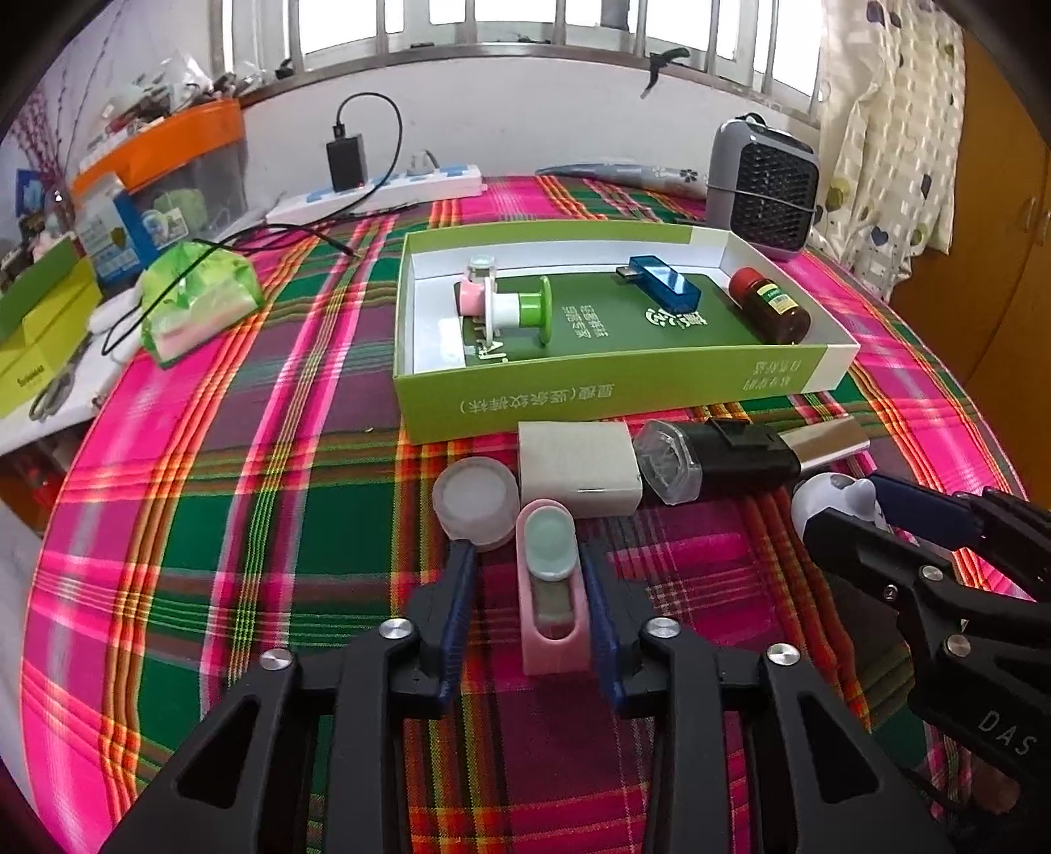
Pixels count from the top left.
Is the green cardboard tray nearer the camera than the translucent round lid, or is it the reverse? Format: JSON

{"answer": "translucent round lid"}

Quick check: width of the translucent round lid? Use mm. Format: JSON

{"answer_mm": 27}

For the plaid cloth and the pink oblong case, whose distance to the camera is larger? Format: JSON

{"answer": "plaid cloth"}

